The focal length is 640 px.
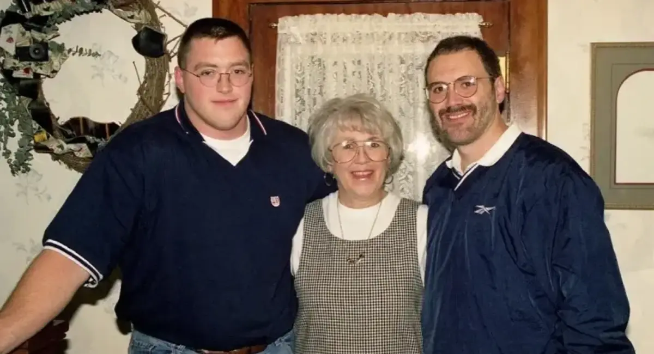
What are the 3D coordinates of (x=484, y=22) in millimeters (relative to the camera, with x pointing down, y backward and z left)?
(-603, -2490, -614)

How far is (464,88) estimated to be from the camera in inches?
69.1

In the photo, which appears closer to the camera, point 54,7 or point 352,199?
point 352,199

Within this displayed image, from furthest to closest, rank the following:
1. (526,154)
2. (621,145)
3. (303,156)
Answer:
(621,145) → (303,156) → (526,154)

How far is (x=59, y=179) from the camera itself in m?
2.66

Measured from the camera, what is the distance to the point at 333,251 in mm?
1924

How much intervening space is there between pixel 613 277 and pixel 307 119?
1341 mm

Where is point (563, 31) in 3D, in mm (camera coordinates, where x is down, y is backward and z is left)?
(-553, -2439, -902)

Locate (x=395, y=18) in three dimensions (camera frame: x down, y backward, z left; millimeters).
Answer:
(-614, -2475, -266)

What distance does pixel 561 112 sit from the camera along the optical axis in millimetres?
2451

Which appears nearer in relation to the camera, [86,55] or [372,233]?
[372,233]

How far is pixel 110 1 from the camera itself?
2535 millimetres

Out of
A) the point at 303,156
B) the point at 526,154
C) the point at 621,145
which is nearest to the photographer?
the point at 526,154

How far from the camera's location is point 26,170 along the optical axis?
2.66m

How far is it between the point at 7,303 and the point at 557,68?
2.02m

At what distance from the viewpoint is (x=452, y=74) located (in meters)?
1.76

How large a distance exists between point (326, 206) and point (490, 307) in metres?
0.60

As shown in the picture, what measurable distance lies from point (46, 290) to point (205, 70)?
2.28ft

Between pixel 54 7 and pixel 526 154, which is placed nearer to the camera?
pixel 526 154

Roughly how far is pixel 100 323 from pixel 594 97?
2166 mm

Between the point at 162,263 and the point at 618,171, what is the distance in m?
1.73

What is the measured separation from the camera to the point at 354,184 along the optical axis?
75.5 inches

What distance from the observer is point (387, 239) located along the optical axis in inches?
75.2
